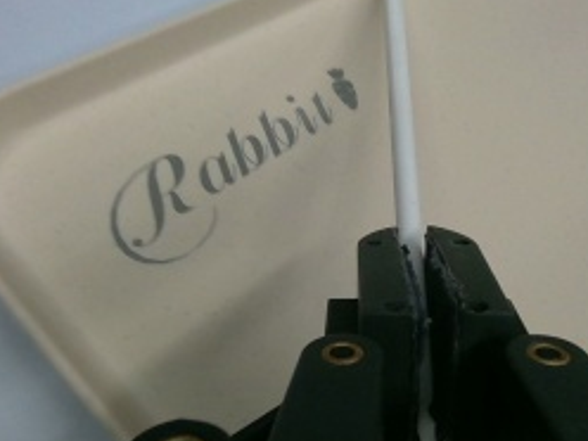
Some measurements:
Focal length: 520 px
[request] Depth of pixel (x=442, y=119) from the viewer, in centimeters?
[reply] around 19.9cm
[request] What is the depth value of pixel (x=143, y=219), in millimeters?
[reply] around 163mm
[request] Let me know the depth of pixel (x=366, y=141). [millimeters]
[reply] around 188mm
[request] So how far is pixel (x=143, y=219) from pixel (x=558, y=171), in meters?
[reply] around 0.154m
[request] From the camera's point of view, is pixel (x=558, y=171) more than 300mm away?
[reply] no
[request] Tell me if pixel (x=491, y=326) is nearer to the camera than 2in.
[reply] no
